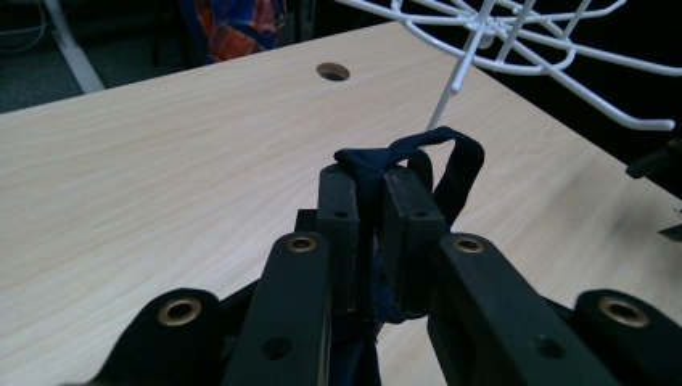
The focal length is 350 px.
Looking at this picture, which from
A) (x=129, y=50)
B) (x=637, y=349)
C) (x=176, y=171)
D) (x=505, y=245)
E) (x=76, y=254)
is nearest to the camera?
(x=637, y=349)

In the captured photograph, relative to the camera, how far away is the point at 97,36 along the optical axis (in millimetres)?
1452

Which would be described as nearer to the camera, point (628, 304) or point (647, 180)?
point (628, 304)

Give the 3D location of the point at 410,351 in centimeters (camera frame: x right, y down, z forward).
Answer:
(5.6, 12.4, 27.1)

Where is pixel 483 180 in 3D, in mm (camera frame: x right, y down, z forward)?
(174, -14, 420)

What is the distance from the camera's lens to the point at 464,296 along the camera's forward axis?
6.4cm

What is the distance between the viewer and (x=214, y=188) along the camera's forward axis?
1.089 feet

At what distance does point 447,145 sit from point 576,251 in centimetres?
18.6

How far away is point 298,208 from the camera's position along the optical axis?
0.337 meters

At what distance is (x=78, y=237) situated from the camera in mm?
276

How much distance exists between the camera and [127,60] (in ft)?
4.554

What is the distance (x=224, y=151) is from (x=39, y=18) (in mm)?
1634

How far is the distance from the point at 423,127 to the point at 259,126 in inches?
8.40

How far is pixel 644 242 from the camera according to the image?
41.1 cm

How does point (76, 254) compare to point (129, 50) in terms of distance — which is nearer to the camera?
point (76, 254)

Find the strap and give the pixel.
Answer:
(451, 161)

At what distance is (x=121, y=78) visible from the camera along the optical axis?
1.312 m

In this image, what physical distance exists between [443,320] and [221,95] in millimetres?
410
